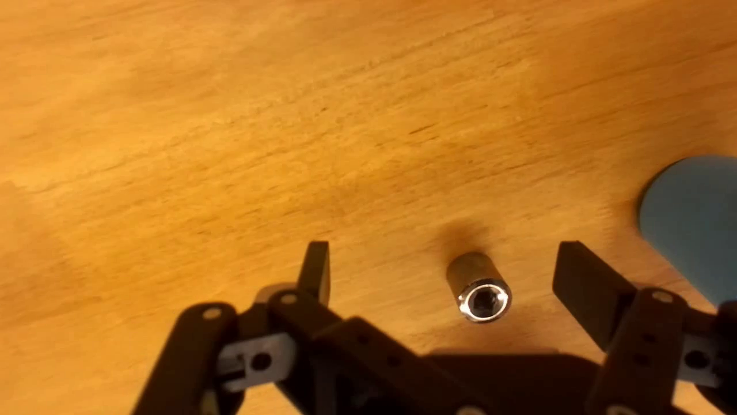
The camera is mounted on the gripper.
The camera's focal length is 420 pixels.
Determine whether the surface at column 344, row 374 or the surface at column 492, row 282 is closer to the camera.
surface at column 344, row 374
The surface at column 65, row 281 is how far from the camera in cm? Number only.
22.9
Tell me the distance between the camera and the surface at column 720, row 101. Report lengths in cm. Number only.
20.5
